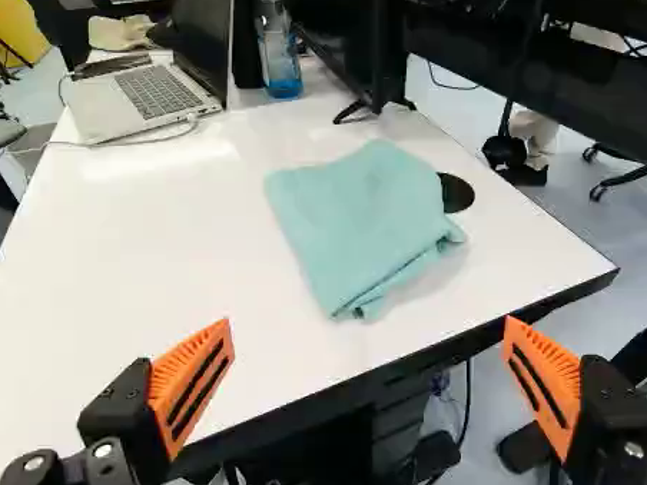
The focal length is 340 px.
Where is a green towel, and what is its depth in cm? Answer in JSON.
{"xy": [364, 221], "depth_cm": 37.3}
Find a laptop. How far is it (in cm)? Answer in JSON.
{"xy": [128, 102], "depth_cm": 61.9}
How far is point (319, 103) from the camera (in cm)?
64.4
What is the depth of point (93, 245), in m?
0.365
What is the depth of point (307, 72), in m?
0.766
